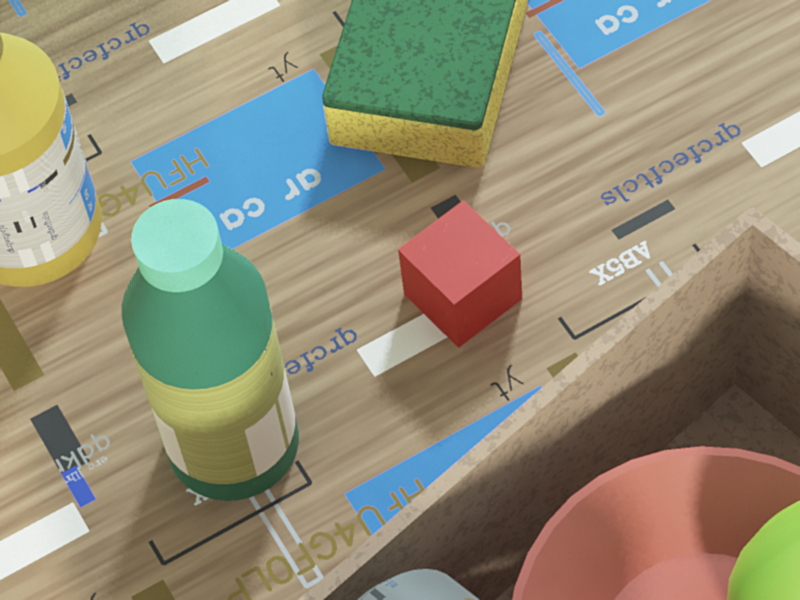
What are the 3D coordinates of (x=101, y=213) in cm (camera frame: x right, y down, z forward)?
(-12.8, -3.7, 98.9)

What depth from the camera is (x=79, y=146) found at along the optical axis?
0.946 m

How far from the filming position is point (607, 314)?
0.946 m

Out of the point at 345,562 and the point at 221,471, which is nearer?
the point at 345,562

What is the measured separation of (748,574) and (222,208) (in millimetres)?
332

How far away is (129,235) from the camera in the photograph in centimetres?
98.3

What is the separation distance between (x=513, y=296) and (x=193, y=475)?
15.2cm

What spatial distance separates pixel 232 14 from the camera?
40.98 inches

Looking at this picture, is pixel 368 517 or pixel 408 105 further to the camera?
pixel 408 105

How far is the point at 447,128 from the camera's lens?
0.967m

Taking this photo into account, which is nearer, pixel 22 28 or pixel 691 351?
pixel 691 351

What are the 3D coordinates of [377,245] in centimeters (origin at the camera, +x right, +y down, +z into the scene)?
(-0.9, -2.3, 97.1)

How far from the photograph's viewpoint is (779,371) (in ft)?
2.895

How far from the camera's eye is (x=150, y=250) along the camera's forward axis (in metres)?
0.795

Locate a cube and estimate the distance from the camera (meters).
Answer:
[461,273], 0.920 meters

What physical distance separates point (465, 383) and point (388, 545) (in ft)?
0.572

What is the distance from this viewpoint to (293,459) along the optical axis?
92.0cm

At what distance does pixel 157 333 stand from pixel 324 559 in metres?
0.132
